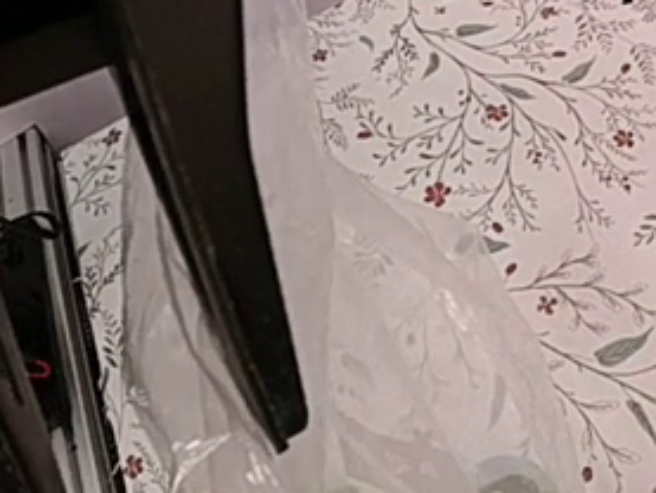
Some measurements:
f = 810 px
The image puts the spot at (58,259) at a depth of 585 mm.
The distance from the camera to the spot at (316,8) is 715 mm.
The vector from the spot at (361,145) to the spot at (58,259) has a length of 241 mm.
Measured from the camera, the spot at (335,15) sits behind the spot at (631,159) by 178 mm.
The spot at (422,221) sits 503 mm from the camera.
